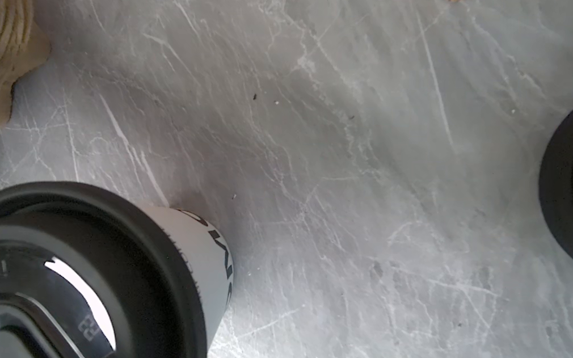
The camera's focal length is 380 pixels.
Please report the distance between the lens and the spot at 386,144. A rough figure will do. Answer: 20 cm.
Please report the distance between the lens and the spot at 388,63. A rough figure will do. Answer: 20 cm.
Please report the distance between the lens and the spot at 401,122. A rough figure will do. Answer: 20 cm.
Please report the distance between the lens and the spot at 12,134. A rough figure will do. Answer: 22 cm.
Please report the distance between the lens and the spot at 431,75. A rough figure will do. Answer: 20 cm.
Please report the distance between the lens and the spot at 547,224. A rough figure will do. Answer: 20 cm.
